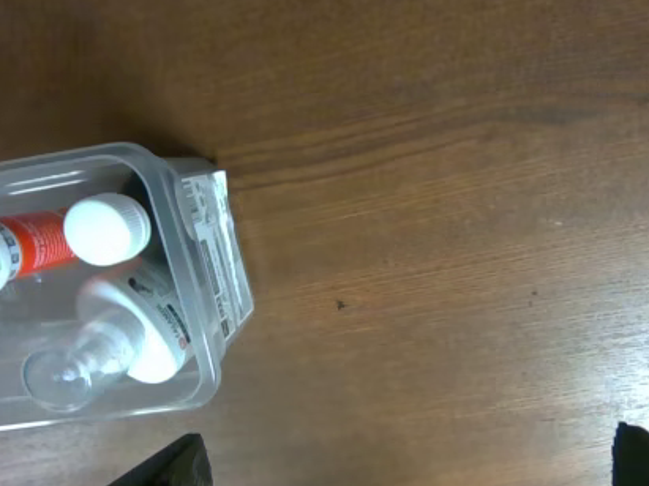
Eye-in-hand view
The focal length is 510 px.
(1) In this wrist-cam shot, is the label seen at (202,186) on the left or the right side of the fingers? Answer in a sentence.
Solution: The side of the gripper that the label seen at (202,186) is on is the left.
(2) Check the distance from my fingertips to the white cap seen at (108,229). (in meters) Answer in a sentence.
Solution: The straight-line distance between the gripper tips and the white cap seen at (108,229) is 0.183 m.
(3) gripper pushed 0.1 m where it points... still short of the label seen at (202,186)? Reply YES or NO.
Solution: YES.
